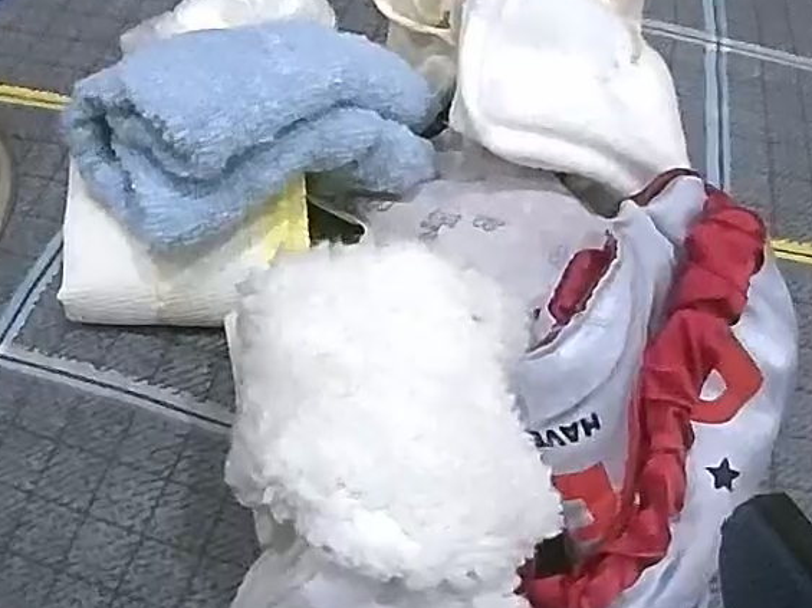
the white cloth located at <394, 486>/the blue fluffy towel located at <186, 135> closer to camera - The white cloth
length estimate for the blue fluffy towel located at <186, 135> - 10.6 centimeters
